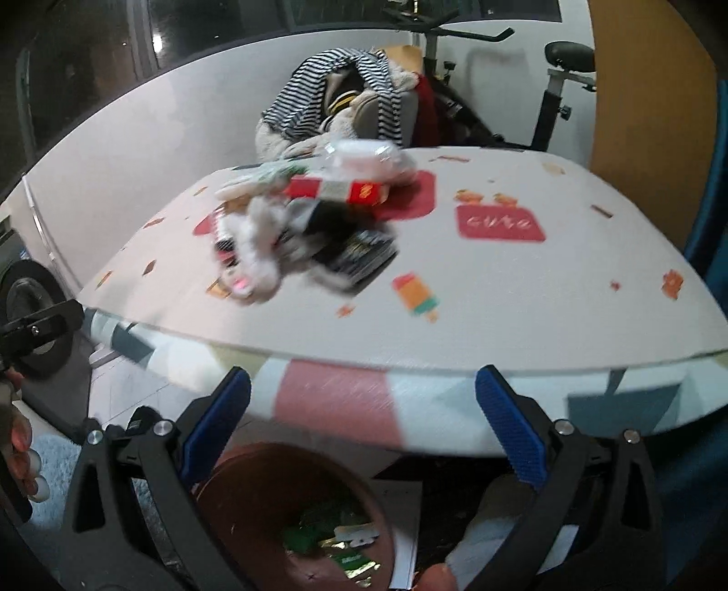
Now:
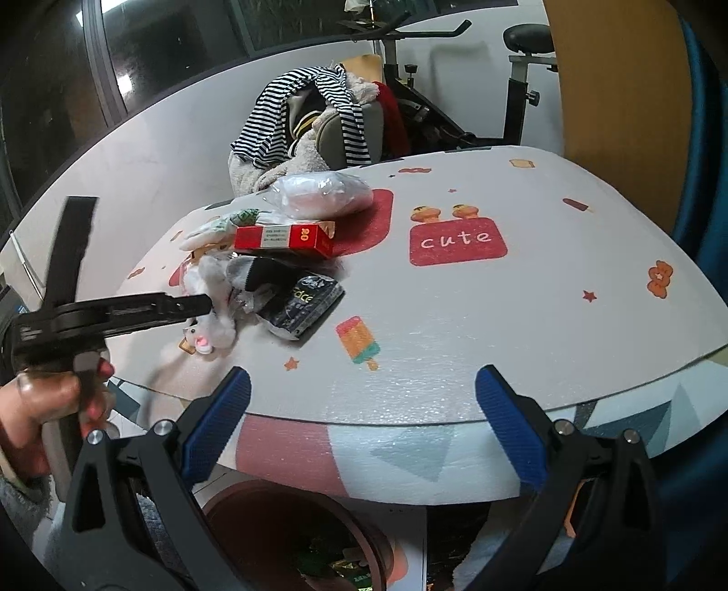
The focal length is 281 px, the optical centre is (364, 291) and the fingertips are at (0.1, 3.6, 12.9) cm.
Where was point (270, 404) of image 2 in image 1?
[320, 348]
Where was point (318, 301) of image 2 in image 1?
[374, 256]
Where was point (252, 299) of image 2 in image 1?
[304, 245]
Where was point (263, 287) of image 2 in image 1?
[317, 234]
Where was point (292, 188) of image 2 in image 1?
[348, 150]
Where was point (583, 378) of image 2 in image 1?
[613, 350]
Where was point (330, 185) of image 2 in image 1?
[388, 152]
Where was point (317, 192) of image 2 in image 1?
[374, 157]
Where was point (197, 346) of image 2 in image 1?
[234, 288]
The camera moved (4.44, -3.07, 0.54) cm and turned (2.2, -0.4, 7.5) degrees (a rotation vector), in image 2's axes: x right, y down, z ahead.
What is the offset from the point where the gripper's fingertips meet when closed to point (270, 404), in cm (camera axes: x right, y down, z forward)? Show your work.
In image 1: (320, 348)
Lens distortion: too large to triangulate
Depth by eye ≈ 18.0 cm
Right of the camera ≈ -6.7 cm
Down from the camera ≈ 8.0 cm
Offset = (right, down, depth) - fingertips = (-6.7, 8.0, 18.0) - (0.1, 3.6, 12.9) = (-6.8, 4.4, 5.1) cm
Between the fingers? no
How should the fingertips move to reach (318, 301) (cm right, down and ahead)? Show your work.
In image 1: (374, 256)
Lens distortion: small
Without the rotation = (374, 256) rotated by (-2.2, 0.4, -7.5) degrees = (372, 266)
Shift in x = 372 - 318 = 54 px
Pixels from centre = 372 - 364 = 8 px
Depth = (focal length * move right - pixels from centre * move ahead) / shift = (281 * 4.44 - 8 * 0.54) / 54 = (1247.64 - 4.32) / 54 = 1243.32 / 54 = 23.0 cm
Right of the camera = (x - centre x) * depth / focal length = (318 - 364) * 23.0 / 281 = -3.8 cm
Down from the camera = (y - centre y) * depth / focal length = (301 - 291) * 23.0 / 281 = 0.8 cm
Offset = (right, down, depth) - fingertips = (-3.8, 0.8, 23.0) - (0.1, 3.6, 12.9) = (-3.9, -2.8, 10.1) cm
Between the fingers? no
